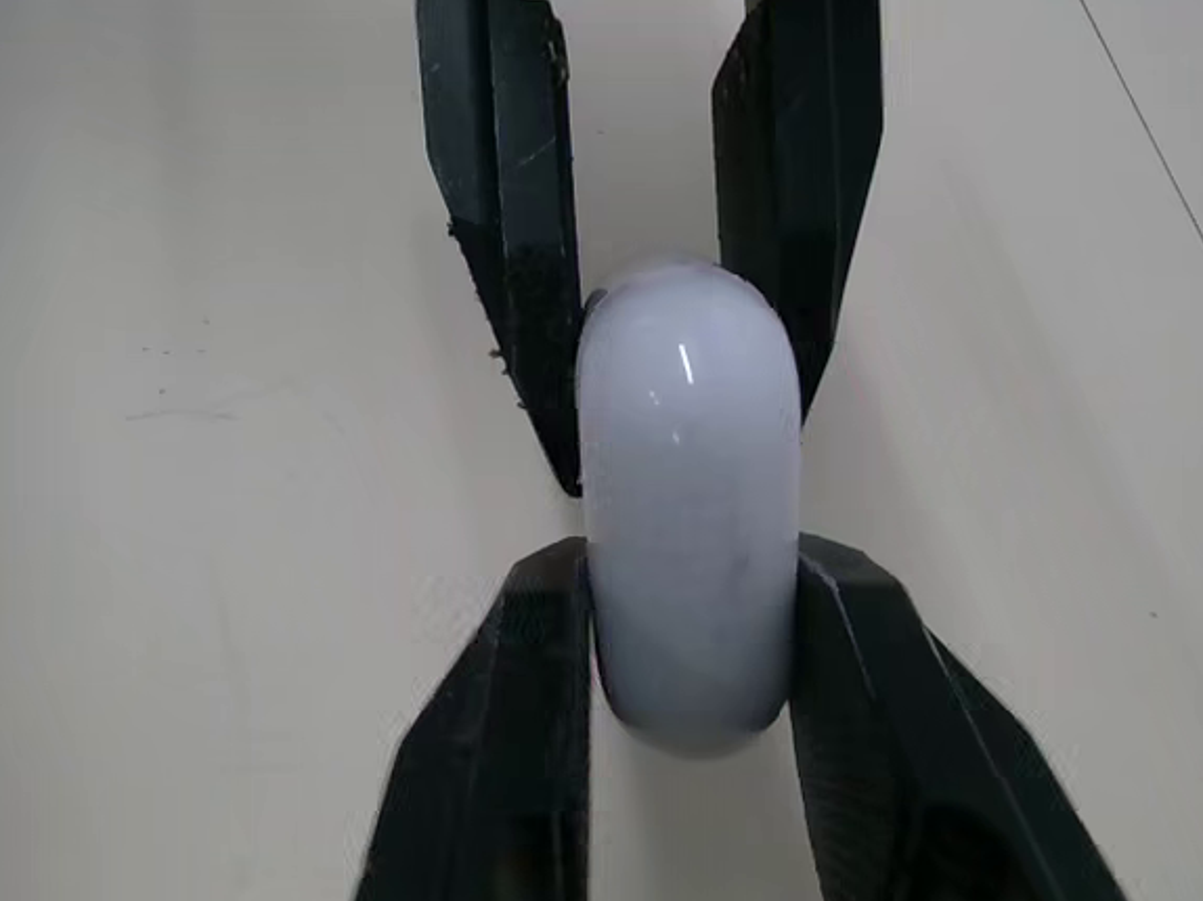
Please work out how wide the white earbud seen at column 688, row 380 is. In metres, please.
0.020 metres.
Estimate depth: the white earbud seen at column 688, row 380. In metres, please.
0.072 metres.
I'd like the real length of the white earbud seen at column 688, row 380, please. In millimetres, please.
48 millimetres.
